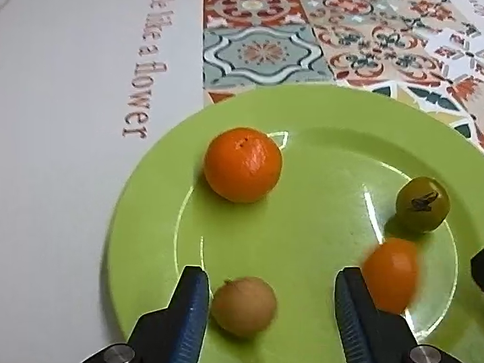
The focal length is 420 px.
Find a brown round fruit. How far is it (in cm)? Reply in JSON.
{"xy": [244, 306], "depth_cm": 16.0}
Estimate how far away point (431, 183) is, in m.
0.204
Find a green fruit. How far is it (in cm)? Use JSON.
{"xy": [424, 200], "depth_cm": 20.0}
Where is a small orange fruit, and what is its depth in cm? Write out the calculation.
Location: (244, 160)
Edges: (215, 191), (269, 137)
Span in the image = √((269 - 215)² + (191 - 137)²) = 76 px
Physical span ≈ 3.9 cm
Depth = focal length × physical span / span in the image = 420 × 3.9 / 76 = 21.6 cm
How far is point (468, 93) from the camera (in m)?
0.314
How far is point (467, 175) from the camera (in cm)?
22.9
